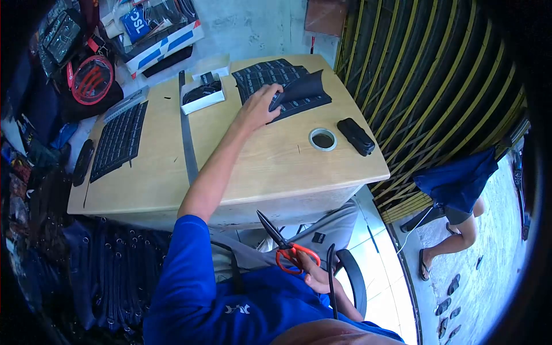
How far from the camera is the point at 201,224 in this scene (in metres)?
0.282

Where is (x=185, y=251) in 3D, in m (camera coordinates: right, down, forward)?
(-0.116, 0.112, 0.219)

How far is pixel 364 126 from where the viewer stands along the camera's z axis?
15.57 inches

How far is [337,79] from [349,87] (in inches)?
20.62

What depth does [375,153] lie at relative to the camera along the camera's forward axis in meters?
0.367

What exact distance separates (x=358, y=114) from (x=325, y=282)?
43.8cm

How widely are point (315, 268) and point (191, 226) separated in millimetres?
272

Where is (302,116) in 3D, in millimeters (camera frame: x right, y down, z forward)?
(94, -149, 435)

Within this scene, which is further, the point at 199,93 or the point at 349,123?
the point at 199,93

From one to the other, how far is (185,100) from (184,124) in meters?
0.089

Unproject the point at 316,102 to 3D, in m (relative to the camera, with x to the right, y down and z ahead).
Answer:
(0.140, -0.199, 0.450)

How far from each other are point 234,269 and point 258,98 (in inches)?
18.88

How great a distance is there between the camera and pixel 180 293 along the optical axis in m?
0.157

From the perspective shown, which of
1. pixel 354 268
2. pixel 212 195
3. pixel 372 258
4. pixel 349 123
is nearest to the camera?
pixel 212 195

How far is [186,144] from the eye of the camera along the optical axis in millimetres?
428

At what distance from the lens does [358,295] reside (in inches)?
14.55

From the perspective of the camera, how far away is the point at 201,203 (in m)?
0.312

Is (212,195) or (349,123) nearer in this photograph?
(212,195)

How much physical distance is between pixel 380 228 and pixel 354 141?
0.930 meters

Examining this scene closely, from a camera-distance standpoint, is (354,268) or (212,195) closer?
(212,195)

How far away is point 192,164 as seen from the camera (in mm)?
399

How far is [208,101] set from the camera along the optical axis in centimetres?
46.4

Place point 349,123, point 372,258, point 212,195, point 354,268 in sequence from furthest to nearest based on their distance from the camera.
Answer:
point 372,258
point 354,268
point 349,123
point 212,195
